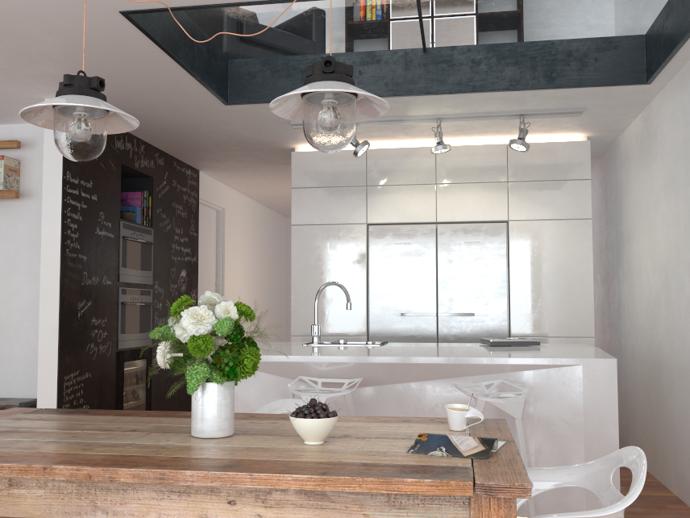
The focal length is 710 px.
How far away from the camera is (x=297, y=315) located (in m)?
5.87

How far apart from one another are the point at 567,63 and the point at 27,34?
3.11 m

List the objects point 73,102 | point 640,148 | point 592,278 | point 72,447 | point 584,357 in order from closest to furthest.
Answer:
point 72,447 → point 73,102 → point 584,357 → point 640,148 → point 592,278

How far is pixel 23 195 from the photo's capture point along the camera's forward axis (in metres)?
5.27

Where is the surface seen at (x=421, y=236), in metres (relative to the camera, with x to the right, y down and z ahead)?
(0.61, -0.19, 5.77)

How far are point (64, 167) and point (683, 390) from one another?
407cm

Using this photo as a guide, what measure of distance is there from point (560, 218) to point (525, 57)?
60.7 inches

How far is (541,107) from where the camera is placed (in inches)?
194

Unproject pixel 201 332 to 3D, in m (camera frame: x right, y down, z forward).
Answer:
(-0.42, 0.22, 2.11)

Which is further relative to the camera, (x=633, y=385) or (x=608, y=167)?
(x=608, y=167)

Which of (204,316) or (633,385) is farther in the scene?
(633,385)

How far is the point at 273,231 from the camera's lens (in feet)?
32.6

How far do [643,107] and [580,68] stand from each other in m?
0.77

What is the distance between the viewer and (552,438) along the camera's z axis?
12.1ft

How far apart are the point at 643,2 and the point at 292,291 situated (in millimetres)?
3305

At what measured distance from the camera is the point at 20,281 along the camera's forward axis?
523 cm

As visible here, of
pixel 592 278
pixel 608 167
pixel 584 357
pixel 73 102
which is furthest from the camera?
pixel 608 167

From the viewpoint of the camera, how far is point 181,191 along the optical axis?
6.64m

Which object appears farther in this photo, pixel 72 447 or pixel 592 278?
pixel 592 278

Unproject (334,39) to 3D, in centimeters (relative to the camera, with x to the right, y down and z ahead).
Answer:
(-7, -137, 449)

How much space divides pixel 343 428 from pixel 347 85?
1082 mm

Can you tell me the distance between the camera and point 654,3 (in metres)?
3.97

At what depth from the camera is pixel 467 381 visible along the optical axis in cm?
380
